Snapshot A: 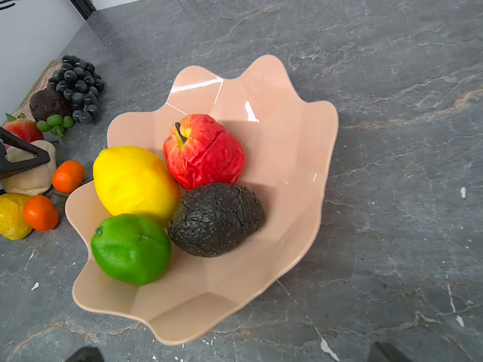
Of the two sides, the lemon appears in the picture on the left.
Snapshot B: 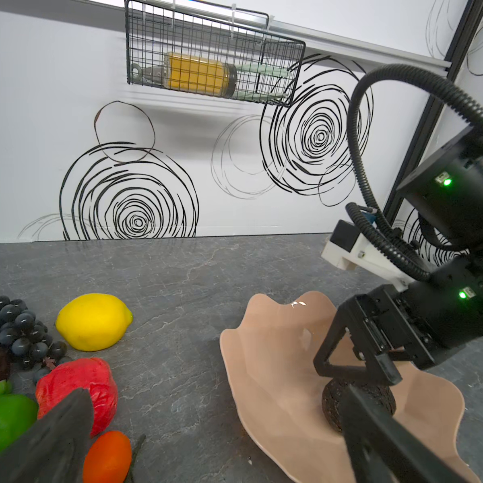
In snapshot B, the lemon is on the left.
